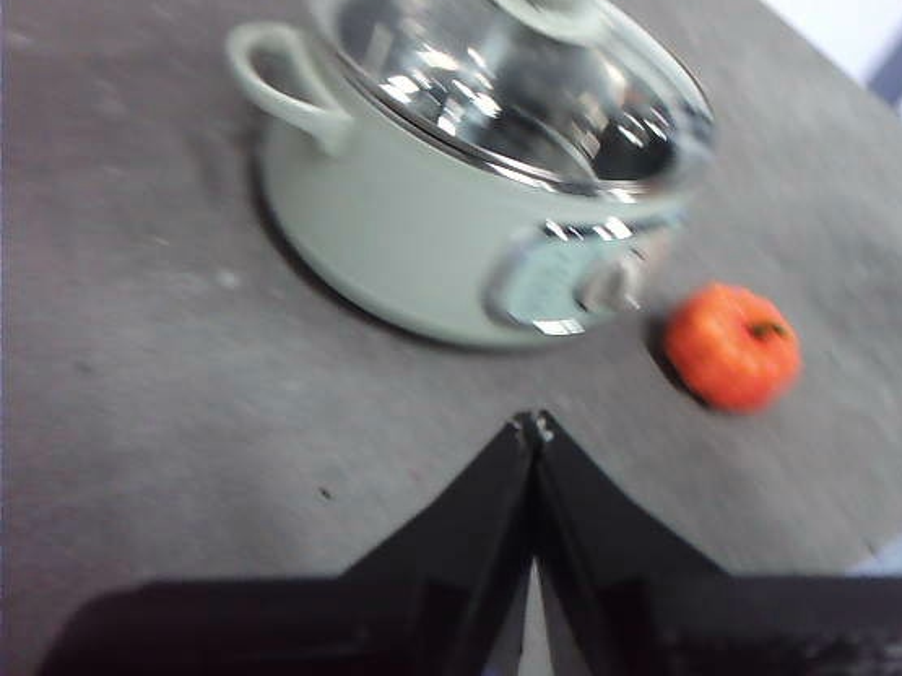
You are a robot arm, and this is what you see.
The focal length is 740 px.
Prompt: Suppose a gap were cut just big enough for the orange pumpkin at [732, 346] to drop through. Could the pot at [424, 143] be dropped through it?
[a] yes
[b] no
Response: [b] no

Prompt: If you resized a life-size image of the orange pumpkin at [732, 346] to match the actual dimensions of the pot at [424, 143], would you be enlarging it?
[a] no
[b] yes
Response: [b] yes

